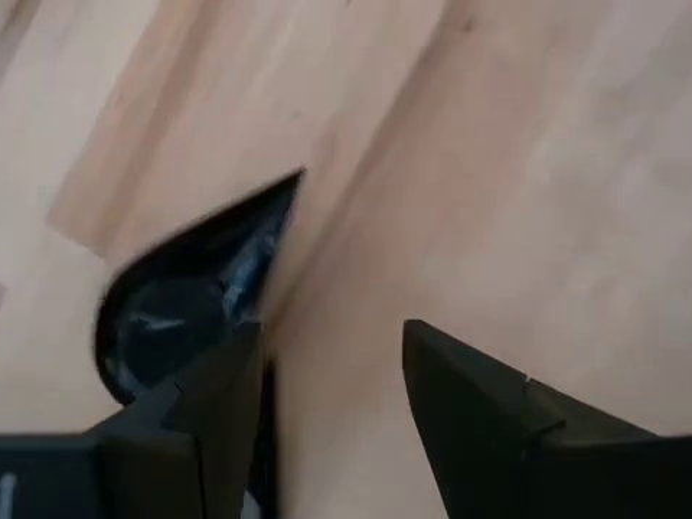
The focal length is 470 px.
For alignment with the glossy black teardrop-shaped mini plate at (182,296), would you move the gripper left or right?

Left.

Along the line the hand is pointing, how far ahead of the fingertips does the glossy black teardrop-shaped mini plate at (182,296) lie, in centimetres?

4.2 centimetres.

